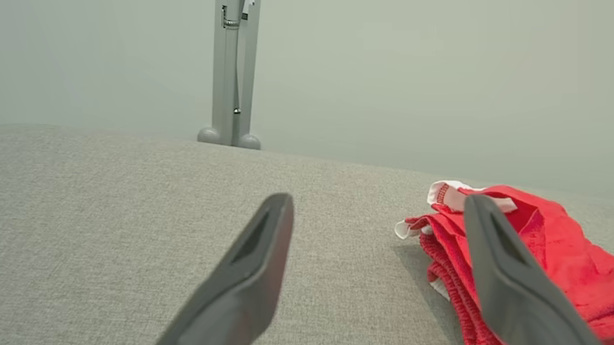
How far back from the lens is point (236, 177)? Use a full sentence.

Seen from the camera, point (236, 177) lies at a depth of 0.405 metres.

Could you estimate how far point (187, 134) is from the camera? Tell me briefly.

The picture puts point (187, 134) at a depth of 0.777 metres.

Is the camera more than 0.2 metres away from point (221, 312)?

No

Can you tell how much farther the camera is from point (68, 94) than from point (300, 335)? Use a full sentence.

Along the optical axis, point (68, 94) lies beyond point (300, 335) by 0.511 metres.

How far away does point (437, 54) sit from the point where this was shot? Tell me briefly.

The camera sees point (437, 54) at a depth of 0.685 metres.

Estimate depth: point (101, 244). Tell me briefly.

The distance from the camera to point (101, 244) is 0.305 metres.

